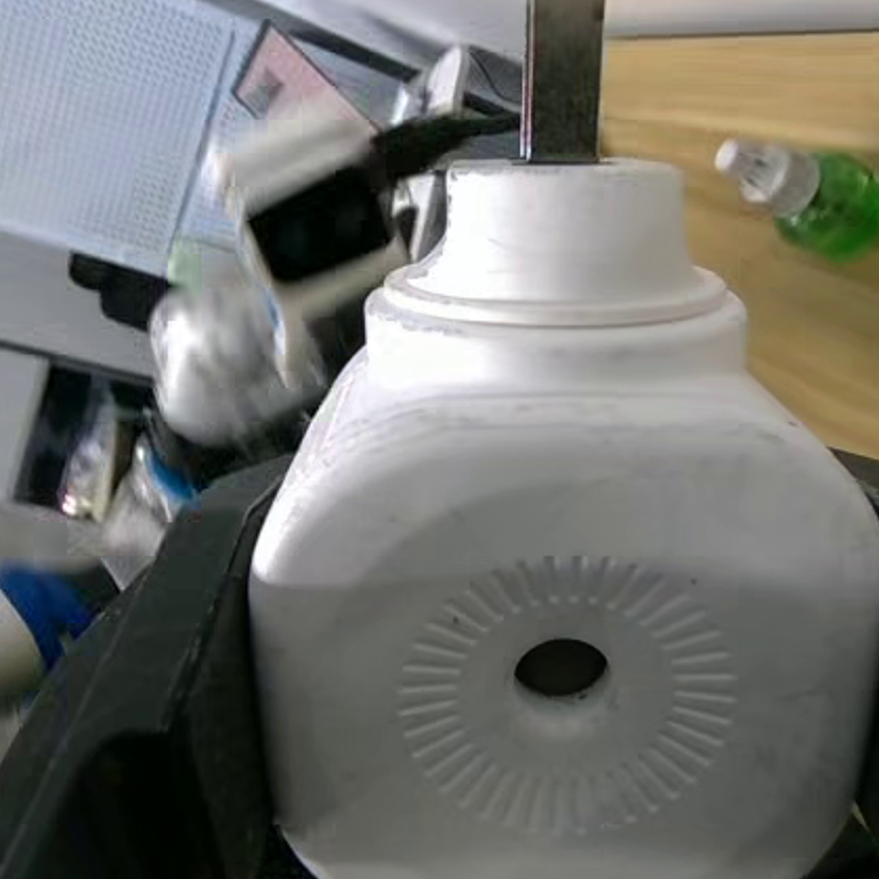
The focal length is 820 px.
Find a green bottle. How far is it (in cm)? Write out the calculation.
Position in the image: (831, 204)
Edge pixels: (783, 235), (818, 154)
Span in pixels = sqrt((818 - 783)**2 + (235 - 154)**2) = 88 px
True span ~ 3.7 cm
Depth = focal length * true span / span in pixels = 820 * 3.7 / 88 = 34.5 cm
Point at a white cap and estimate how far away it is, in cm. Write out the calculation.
Position in the image: (779, 177)
Edge pixels: (716, 161), (815, 192)
Span in pixels = sqrt((815 - 716)**2 + (192 - 161)**2) = 104 px
True span ~ 4.5 cm
Depth = focal length * true span / span in pixels = 820 * 4.5 / 104 = 35.5 cm
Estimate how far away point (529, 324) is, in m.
0.069
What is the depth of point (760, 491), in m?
0.067
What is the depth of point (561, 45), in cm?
7.8
